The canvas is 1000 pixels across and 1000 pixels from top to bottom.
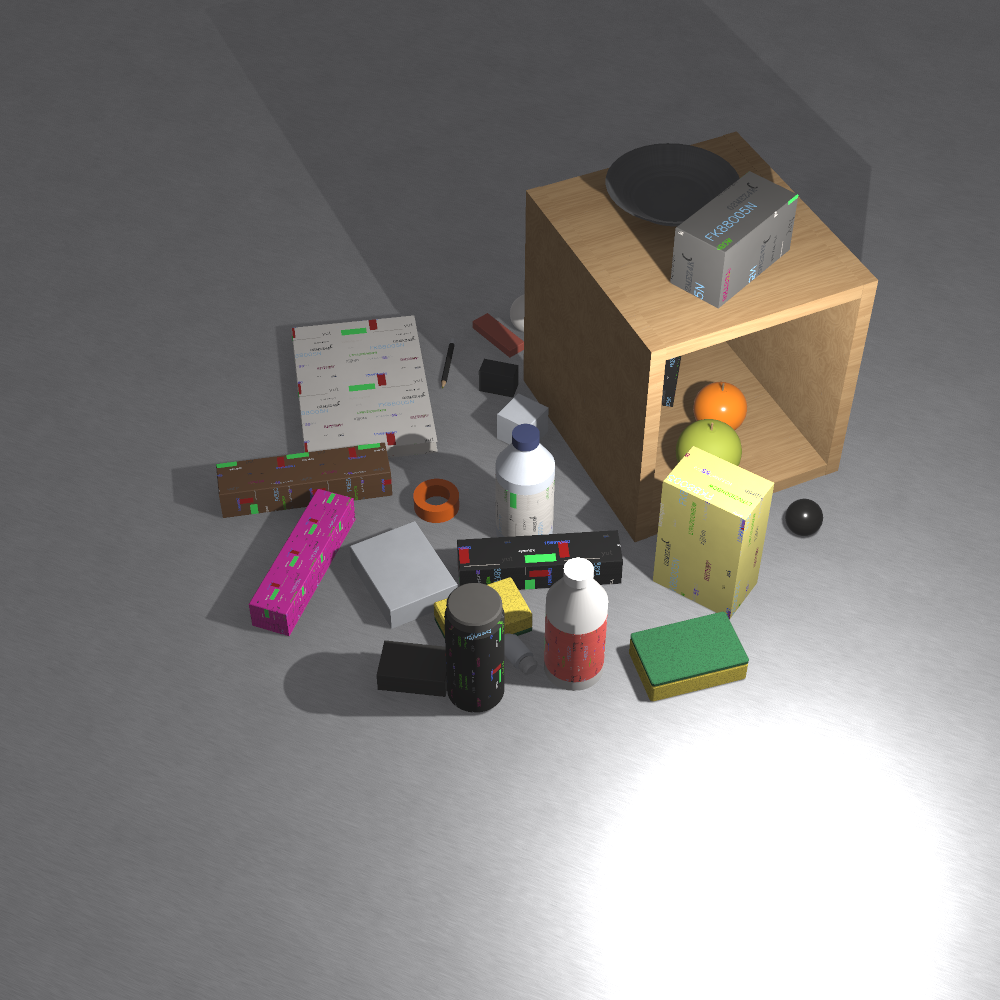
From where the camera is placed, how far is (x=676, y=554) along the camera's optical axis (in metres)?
1.82

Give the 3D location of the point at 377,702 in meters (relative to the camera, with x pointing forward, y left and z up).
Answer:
(1.766, 0.129, -0.213)

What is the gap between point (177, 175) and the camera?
2394 mm

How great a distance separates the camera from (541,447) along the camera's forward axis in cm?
183.6

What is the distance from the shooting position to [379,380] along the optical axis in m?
2.08

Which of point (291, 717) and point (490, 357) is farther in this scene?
point (490, 357)

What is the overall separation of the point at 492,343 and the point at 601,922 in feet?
2.70

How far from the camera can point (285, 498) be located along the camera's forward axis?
6.360ft

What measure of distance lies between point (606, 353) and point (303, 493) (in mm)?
392

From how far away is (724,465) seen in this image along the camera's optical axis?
1774 millimetres

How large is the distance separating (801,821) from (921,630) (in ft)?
0.95

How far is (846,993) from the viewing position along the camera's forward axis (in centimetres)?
154.3

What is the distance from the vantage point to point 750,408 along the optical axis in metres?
2.04

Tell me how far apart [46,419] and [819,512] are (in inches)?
36.81

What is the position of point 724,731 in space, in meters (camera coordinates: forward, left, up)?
(1.741, -0.232, -0.240)

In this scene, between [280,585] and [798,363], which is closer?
[280,585]

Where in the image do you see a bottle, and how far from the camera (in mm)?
[524,485], 1830 mm

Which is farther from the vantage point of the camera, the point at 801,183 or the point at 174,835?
the point at 801,183

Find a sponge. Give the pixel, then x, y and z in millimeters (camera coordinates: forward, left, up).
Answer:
(688, 656), at (1766, -198, -164)
